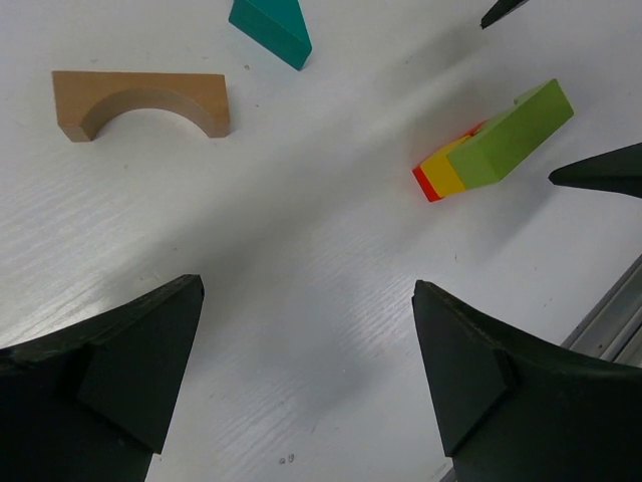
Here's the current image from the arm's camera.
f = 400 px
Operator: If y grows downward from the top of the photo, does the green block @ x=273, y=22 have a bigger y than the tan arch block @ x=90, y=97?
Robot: No
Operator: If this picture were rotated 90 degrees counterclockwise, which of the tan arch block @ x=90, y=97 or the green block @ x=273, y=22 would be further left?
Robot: The green block
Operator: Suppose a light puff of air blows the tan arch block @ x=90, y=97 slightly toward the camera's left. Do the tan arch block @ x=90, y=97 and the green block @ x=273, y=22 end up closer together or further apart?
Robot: Further apart
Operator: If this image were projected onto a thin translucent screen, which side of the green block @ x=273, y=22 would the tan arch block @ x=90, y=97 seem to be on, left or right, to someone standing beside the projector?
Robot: Left
